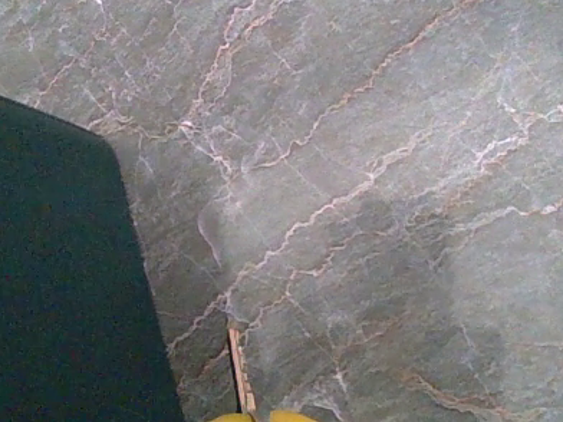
(1) need distance the surface at (471, 408) to the surface at (308, 299)
[cm] Roughly is fine. Spell it out.
Solution: four centimetres
(2) What depth would a depth sensor at the camera report for the surface at (207, 343) in cm? Roughly is fine. Spell it out.
Solution: fourteen centimetres
(3) depth of the surface at (351, 129)
[cm] Roughly is fine. Spell it out.
Solution: thirteen centimetres
(4) Please report the distance between the lens and the surface at (559, 402). [cm] Roughly is fine. Spell it out.
Solution: twelve centimetres
(5) Depth to the surface at (308, 299), please. [cm] Roughly is fine. Spell it out.
Solution: thirteen centimetres
